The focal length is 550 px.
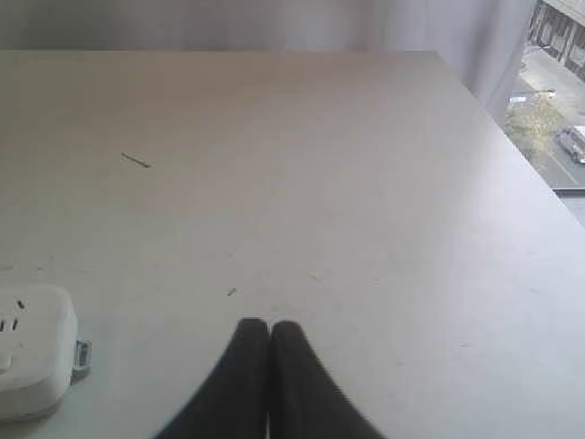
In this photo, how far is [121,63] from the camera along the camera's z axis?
651 millimetres

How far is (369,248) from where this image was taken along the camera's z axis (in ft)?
1.269

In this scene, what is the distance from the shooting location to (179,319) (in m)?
0.322

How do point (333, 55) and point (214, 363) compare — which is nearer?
point (214, 363)

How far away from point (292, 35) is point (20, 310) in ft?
1.900

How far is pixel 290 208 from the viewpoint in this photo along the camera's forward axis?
42.1 cm

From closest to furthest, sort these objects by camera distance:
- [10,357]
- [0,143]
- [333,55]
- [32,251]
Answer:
[10,357]
[32,251]
[0,143]
[333,55]

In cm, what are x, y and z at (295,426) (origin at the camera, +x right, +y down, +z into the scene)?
(0.0, 2.9, 7.7)

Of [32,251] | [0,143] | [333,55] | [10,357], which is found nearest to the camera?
[10,357]

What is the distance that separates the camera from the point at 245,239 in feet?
1.271

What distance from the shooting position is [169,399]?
0.914 feet

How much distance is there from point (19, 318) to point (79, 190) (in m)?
0.172

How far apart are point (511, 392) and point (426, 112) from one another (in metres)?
0.346

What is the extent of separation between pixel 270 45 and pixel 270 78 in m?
0.145

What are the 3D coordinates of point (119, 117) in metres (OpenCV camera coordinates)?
(-0.170, -0.101, 0.534)

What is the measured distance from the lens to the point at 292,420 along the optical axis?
0.259ft

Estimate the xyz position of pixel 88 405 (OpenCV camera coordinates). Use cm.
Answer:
(-10.1, 9.2, 27.2)

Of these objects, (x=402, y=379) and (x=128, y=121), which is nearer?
(x=402, y=379)

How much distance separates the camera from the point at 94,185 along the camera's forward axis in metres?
0.433

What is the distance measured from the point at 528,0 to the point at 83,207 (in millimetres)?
690

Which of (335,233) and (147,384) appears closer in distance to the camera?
(147,384)

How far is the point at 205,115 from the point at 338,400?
1.596ft

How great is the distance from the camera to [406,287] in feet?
1.168
